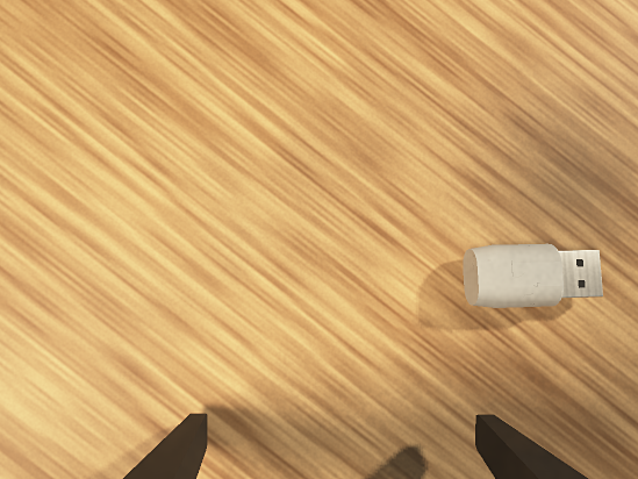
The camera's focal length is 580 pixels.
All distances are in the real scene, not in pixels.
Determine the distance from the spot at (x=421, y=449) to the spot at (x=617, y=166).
Approx. 9.3 cm
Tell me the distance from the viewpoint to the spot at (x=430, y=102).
Approx. 15.6 cm
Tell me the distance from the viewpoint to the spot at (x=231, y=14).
Approx. 15.1 cm
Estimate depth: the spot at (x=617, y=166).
Approx. 16.1 cm
